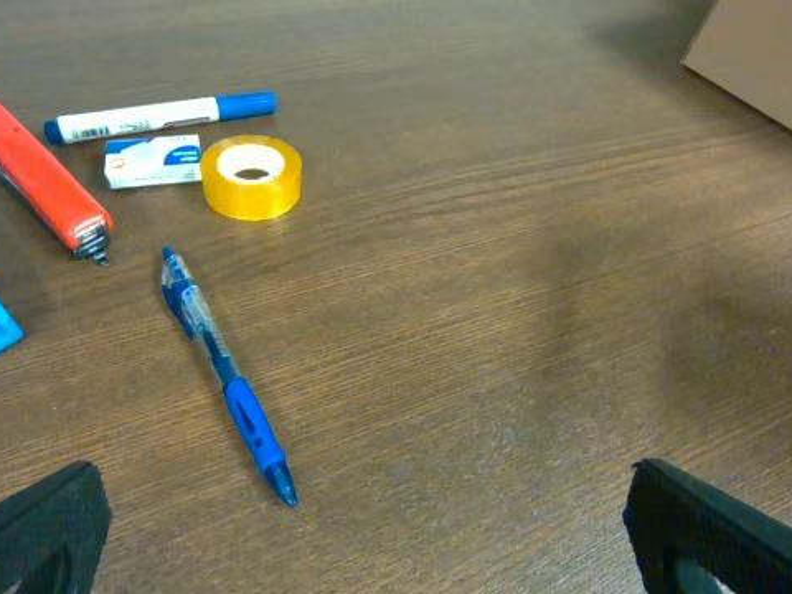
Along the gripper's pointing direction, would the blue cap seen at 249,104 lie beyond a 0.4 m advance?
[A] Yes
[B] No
B
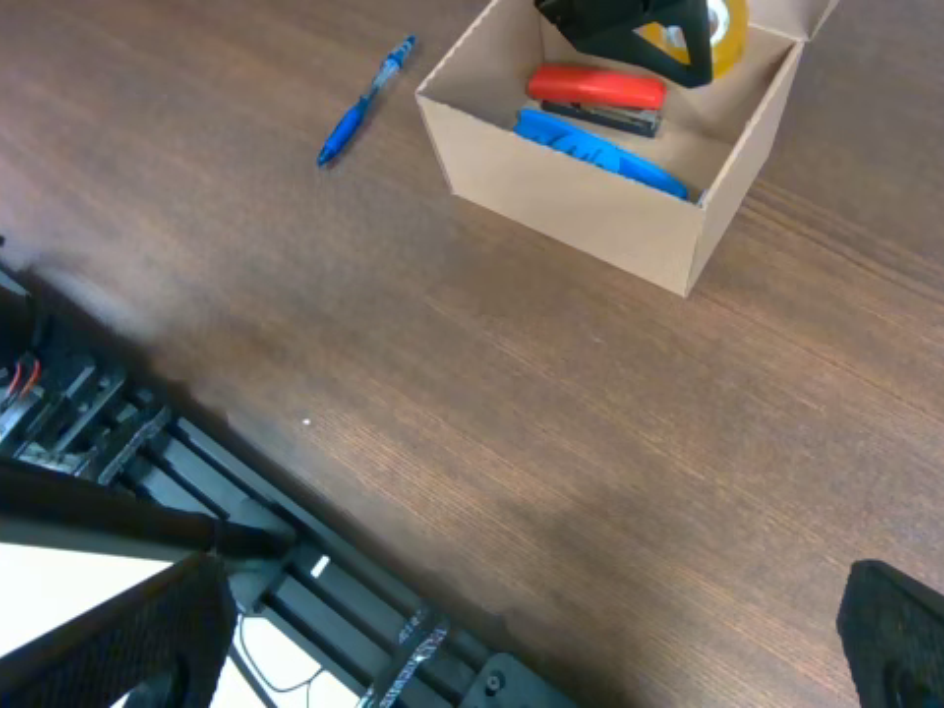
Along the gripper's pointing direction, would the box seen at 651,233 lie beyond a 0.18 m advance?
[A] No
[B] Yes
B
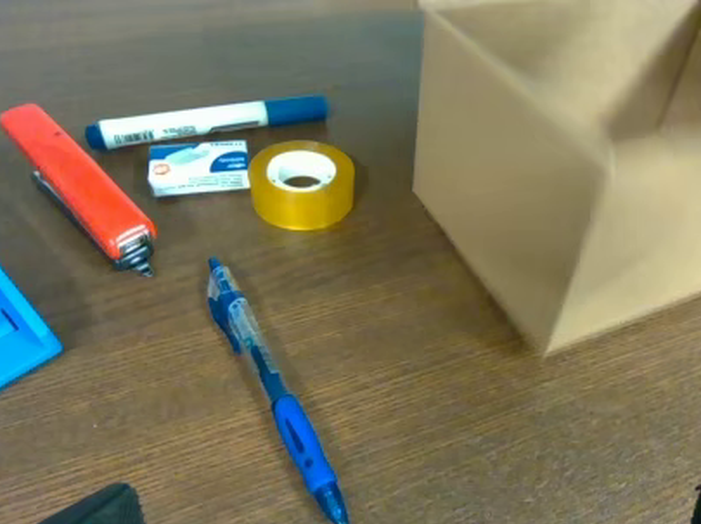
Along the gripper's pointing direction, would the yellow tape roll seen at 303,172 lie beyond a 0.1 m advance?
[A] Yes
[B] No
A
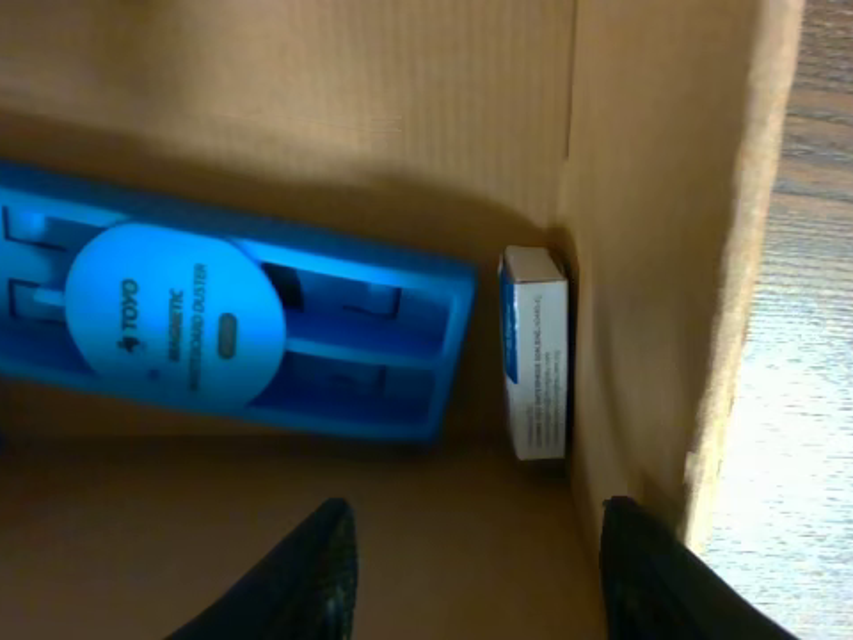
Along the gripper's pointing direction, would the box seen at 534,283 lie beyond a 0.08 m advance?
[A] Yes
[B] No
B
